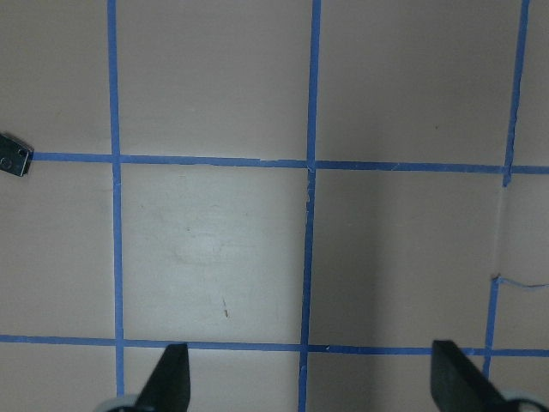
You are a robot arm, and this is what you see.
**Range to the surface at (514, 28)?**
It's roughly 46.7 centimetres from the lens.

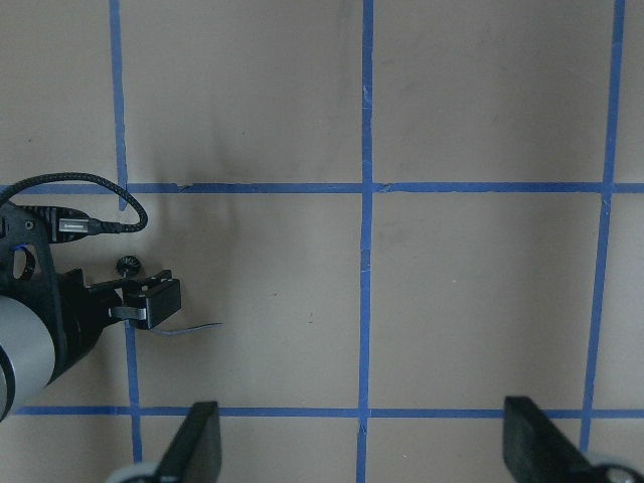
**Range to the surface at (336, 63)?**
It's roughly 45.1 centimetres from the lens.

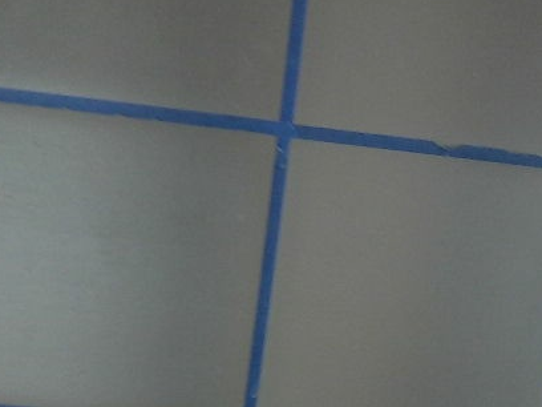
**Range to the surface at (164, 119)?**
It's roughly 44.4 centimetres from the lens.

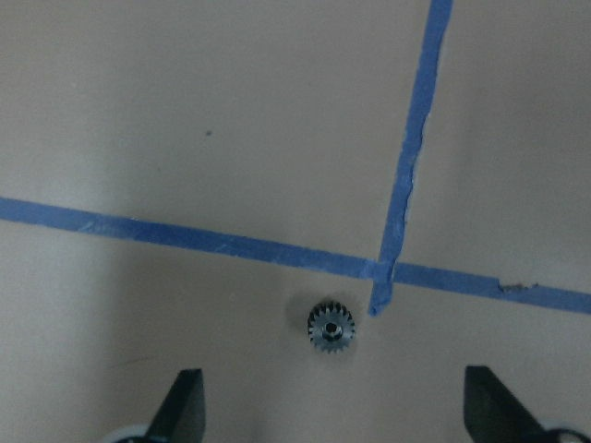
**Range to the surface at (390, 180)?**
It's roughly 19.8 centimetres from the lens.

